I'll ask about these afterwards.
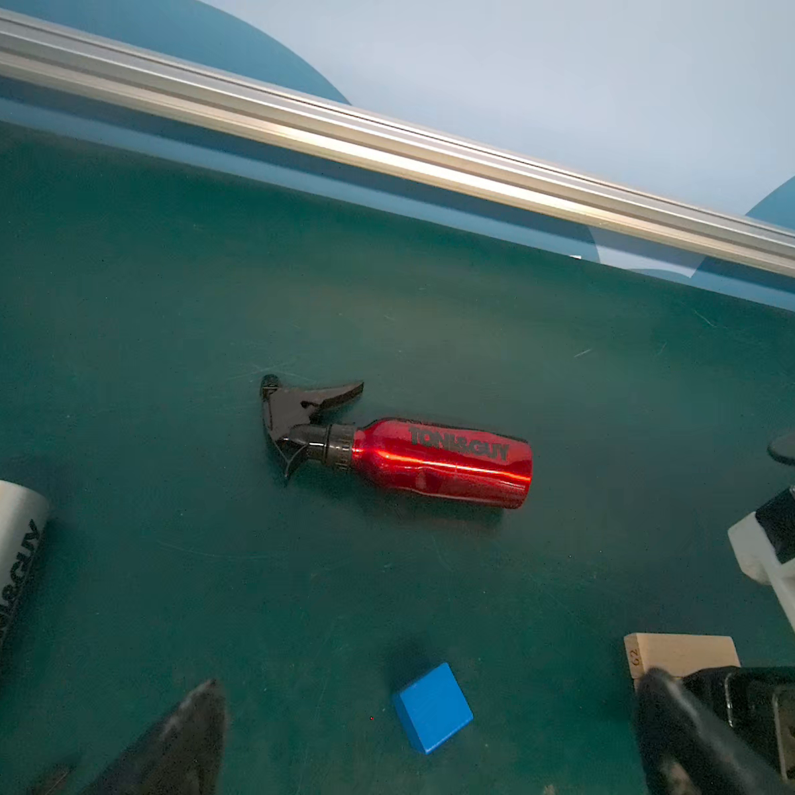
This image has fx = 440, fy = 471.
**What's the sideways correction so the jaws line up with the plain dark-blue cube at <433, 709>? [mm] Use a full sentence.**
For the fingers to line up with the plain dark-blue cube at <433, 709>, the hand should shift 4 millimetres to the right.

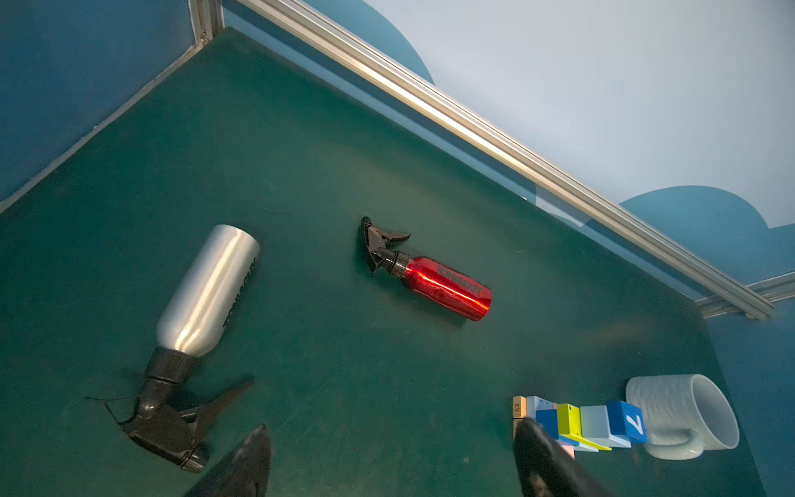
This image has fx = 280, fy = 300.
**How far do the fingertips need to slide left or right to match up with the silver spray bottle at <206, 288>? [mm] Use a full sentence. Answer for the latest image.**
The off-center distance of the silver spray bottle at <206, 288> from the gripper centerline is 155 millimetres to the left.

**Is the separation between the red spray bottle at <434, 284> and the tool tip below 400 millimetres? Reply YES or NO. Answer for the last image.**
YES

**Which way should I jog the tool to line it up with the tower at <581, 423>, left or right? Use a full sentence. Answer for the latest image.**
The tower at <581, 423> is positioned to the gripper's right.

